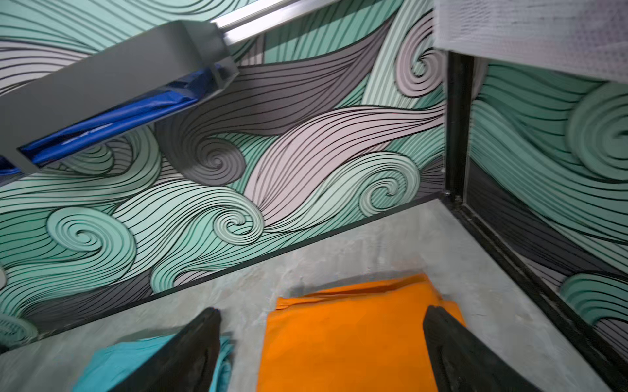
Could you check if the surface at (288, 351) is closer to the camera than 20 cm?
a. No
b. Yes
a. No
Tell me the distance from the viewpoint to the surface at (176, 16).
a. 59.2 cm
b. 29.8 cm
b. 29.8 cm
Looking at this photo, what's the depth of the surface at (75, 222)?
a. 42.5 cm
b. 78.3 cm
a. 42.5 cm
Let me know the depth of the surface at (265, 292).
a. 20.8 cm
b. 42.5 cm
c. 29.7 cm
b. 42.5 cm
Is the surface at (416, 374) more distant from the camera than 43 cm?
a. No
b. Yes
a. No
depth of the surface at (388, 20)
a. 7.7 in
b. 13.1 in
b. 13.1 in
